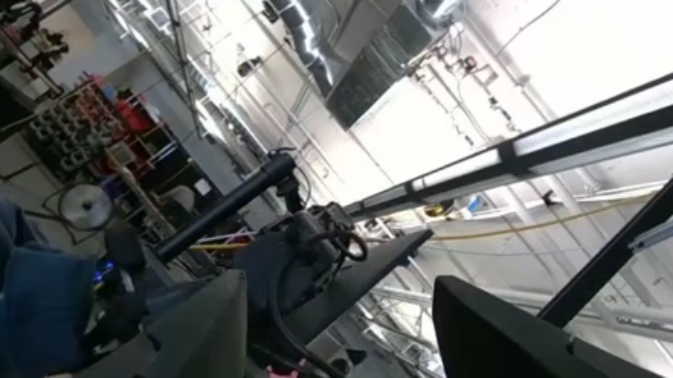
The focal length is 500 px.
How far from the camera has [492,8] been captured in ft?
9.40

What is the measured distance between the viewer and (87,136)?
4729 millimetres

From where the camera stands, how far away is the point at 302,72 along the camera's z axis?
479.5 centimetres

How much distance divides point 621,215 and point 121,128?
171.36 inches

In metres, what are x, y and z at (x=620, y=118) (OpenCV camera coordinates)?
(0.959, -0.239, 1.748)

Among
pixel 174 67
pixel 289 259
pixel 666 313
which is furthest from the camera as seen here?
pixel 174 67

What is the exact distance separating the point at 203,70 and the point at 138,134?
1.06m

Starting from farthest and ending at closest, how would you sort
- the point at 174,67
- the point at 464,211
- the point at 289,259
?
1. the point at 174,67
2. the point at 464,211
3. the point at 289,259

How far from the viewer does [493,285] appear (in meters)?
4.66

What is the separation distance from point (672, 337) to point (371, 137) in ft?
8.84

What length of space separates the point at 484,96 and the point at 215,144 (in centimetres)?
322.3

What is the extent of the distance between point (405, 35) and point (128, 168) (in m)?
3.23

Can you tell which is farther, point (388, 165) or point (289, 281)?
point (388, 165)

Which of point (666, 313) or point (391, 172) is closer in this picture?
point (666, 313)

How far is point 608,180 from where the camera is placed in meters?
2.97

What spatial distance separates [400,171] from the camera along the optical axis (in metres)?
4.55

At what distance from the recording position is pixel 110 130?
4829 mm

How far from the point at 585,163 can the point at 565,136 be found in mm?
148

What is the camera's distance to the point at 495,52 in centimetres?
302.5

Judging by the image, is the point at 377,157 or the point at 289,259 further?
the point at 377,157

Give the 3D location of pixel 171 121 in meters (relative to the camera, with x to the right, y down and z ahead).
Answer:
(-1.792, -0.734, 5.270)

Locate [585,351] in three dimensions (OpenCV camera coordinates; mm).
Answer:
(36, 23, 72)

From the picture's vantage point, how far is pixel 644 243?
35.02 inches
